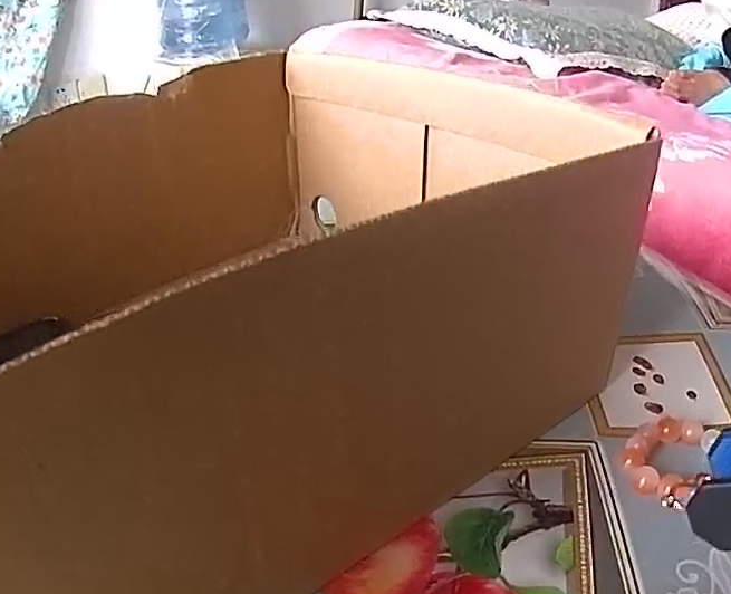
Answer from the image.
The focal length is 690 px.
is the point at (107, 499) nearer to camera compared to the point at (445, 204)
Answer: yep
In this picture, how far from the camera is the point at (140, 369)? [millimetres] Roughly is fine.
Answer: 118 mm
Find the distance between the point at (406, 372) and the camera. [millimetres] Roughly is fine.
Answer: 175 mm
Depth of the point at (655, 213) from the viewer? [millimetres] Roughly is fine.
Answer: 459 mm
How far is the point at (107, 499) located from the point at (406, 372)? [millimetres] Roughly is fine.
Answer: 82 mm
